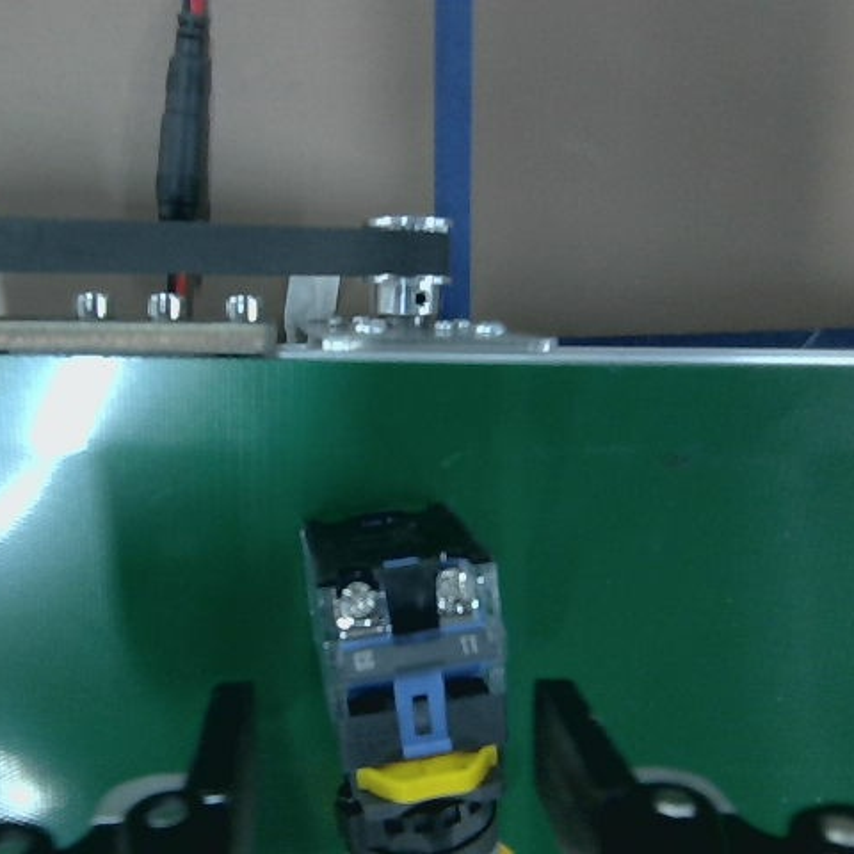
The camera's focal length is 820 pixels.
The side-to-side move that centers the gripper on the yellow button at (451, 774) is 0.9cm to the right.
